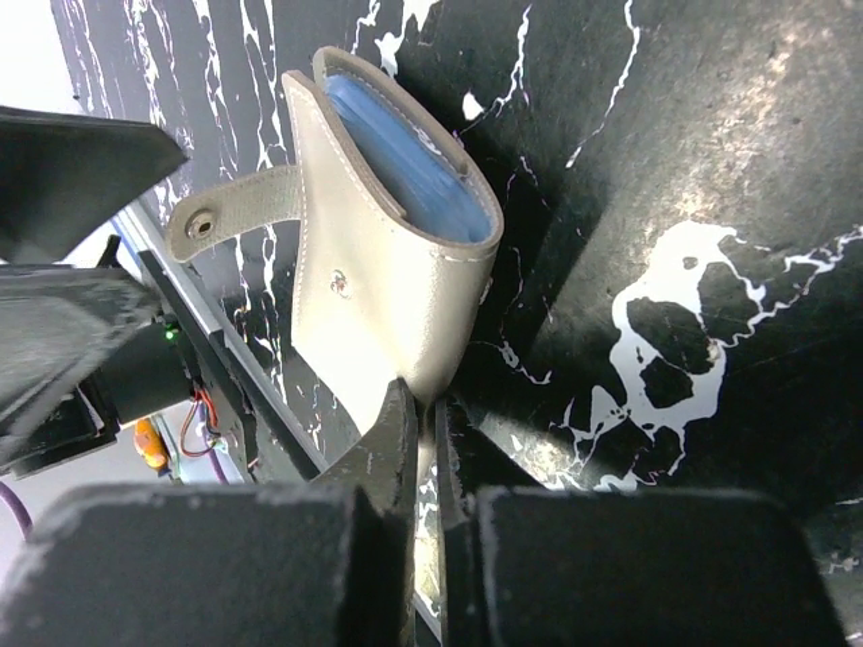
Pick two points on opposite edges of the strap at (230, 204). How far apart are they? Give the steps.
Actual size ≈ 1.5 cm
Edges: (223, 184), (241, 232)
Apparent size = √((241 - 223)² + (232 - 184)²) = 51 px
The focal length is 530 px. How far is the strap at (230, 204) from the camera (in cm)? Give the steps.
Distance from the camera = focal length · actual size / apparent size = 530 · 1.5 / 51 = 15.6 cm
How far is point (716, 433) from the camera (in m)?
0.094
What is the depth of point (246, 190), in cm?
14.8
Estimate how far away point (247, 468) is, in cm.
37.5
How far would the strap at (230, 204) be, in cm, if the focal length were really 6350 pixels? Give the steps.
Distance from the camera = focal length · actual size / apparent size = 6350 · 1.5 / 51 = 186.8 cm
